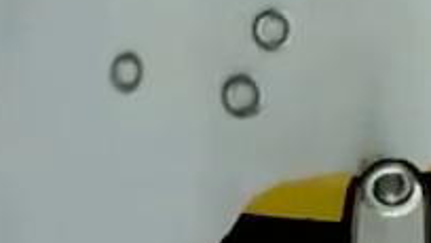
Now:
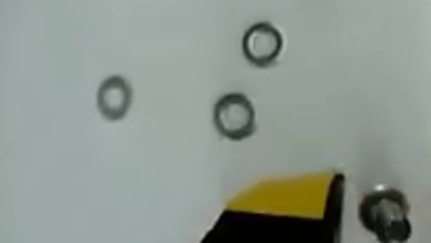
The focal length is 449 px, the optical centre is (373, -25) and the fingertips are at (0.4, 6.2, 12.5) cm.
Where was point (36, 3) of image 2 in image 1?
out of view
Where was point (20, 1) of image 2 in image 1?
out of view
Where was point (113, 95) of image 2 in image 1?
[125, 70]
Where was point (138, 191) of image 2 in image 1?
[145, 161]
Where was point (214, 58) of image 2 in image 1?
[224, 39]
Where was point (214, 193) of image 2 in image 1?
[219, 167]
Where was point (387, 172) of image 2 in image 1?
[384, 159]
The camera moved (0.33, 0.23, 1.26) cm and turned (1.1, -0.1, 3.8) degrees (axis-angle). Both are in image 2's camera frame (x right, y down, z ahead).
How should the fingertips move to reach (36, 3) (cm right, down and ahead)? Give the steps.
Match in image 1: out of view, so can't triangulate
Depth ~ 18.9 cm
Right of the camera ~ -17.9 cm
Down from the camera ~ 1.5 cm
Offset = (right, down, depth) - fingertips = (-17.9, 1.5, 18.9) - (0.4, 6.2, 12.5) = (-18.3, -4.7, 6.4) cm
If I closed now, would that point be between the fingertips? no
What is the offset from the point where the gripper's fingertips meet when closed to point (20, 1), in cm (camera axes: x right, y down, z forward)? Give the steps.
Match in image 1: out of view, so can't triangulate
Depth ~ 18.9 cm
Right of the camera ~ -19.3 cm
Down from the camera ~ 1.4 cm
Offset = (right, down, depth) - fingertips = (-19.3, 1.4, 18.9) - (0.4, 6.2, 12.5) = (-19.7, -4.8, 6.4) cm
If I closed now, would that point be between the fingertips? no
